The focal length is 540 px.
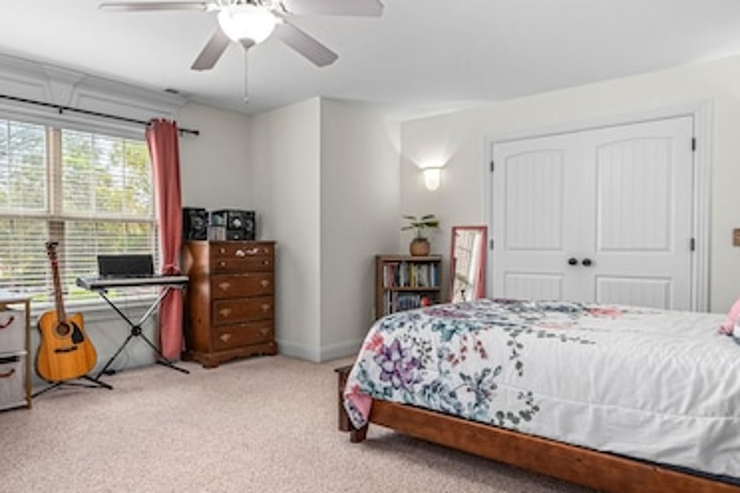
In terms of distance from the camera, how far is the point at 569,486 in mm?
2511

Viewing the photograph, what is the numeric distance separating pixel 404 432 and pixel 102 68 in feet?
11.1

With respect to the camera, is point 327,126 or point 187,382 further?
point 327,126

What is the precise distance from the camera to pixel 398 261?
530 centimetres

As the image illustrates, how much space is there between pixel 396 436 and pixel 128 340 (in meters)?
2.49

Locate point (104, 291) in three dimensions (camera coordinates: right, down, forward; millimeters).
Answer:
(-2177, 364, 4117)

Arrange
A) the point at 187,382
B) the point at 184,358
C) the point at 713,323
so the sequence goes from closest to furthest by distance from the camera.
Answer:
1. the point at 713,323
2. the point at 187,382
3. the point at 184,358

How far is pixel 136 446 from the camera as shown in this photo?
2.72 metres

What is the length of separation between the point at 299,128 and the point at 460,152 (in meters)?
1.59

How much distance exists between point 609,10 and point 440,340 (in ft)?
7.00

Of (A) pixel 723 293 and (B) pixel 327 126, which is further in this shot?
(B) pixel 327 126

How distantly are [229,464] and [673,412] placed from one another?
1.88 metres

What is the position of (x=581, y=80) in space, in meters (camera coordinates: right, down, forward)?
(1.66, -1.34, 4.60)

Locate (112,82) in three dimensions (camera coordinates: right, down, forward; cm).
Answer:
(-214, -135, 417)

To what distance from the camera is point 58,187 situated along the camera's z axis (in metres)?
3.94

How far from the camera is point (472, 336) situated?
103 inches

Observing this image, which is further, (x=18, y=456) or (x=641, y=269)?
(x=641, y=269)

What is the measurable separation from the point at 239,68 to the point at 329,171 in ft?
4.36

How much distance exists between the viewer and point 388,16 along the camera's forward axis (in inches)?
126

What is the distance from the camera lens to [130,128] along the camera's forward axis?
4381 millimetres

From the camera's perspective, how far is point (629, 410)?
220 cm

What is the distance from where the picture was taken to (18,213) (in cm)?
369

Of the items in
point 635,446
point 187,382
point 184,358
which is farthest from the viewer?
point 184,358
